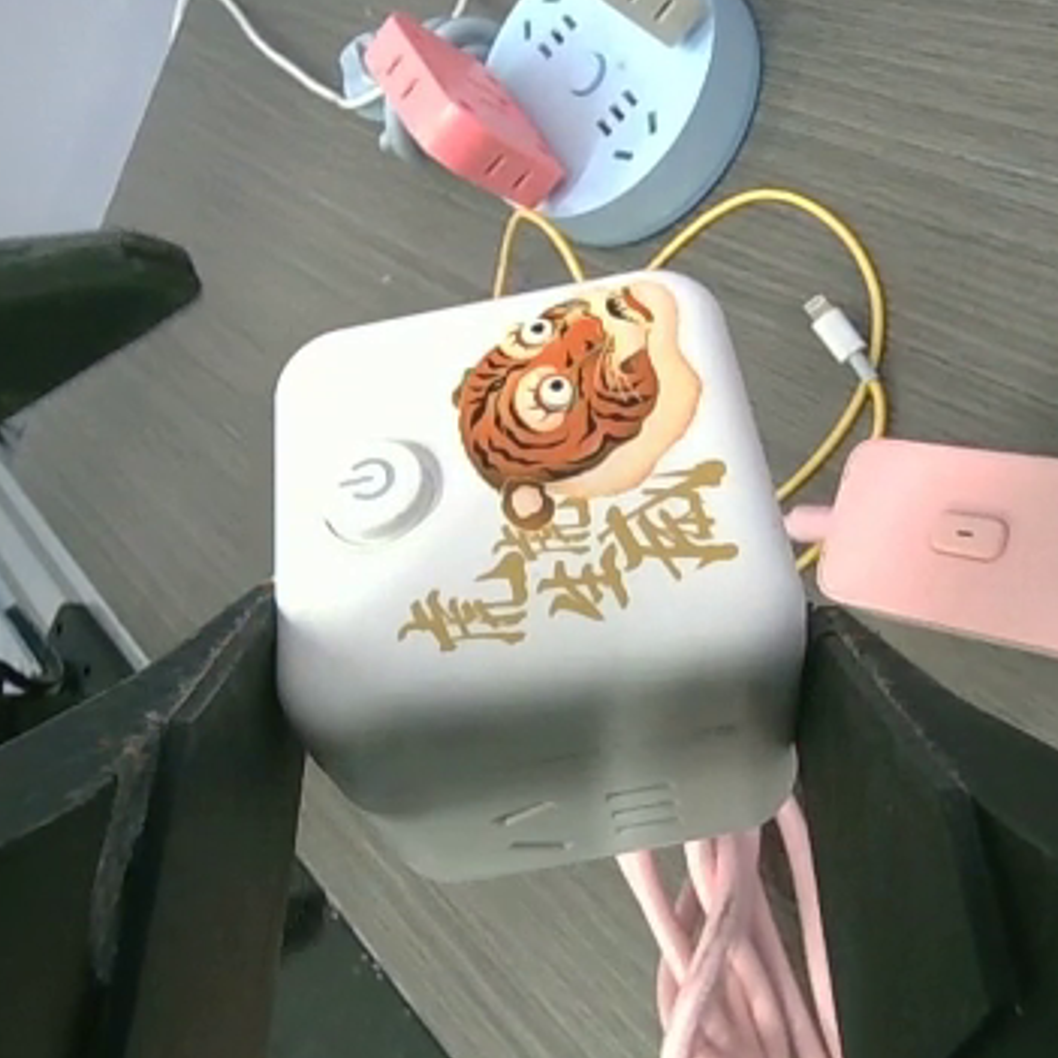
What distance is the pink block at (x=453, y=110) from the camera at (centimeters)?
34.4 centimeters.
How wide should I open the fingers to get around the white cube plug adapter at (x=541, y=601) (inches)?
2.2 inches.
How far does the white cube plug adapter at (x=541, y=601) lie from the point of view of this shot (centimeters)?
12.1 centimeters.
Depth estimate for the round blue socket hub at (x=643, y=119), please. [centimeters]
37.1 centimeters.
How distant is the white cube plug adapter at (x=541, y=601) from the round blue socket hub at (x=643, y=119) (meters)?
0.281 meters.
